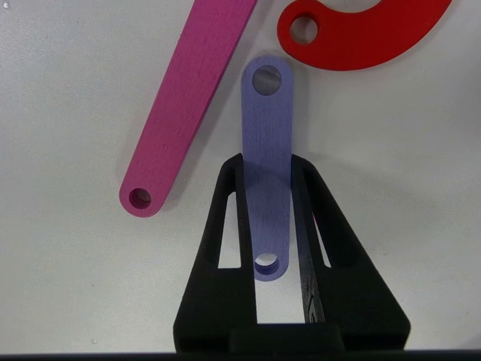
[request] If the short purple strip at pixel [266, 116] stays put, which way does the pink strip at pixel [187, 105] go to reach it, right or left?
[reply] Right.
[request] The short purple strip at pixel [266, 116] narrower than 0.03 meters? Yes or no?
[reply] Yes.
[request] When the pink strip at pixel [187, 105] is moved to the red curve, is the motion up or down in the image?
[reply] Up.
[request] Starting from the red curve, which way in the image do you go to reach the short purple strip at pixel [266, 116]: up or down?
[reply] Down.
[request] Right or left: which way would the red curve need to move to be horizontally centred in the frame?
[reply] Left.
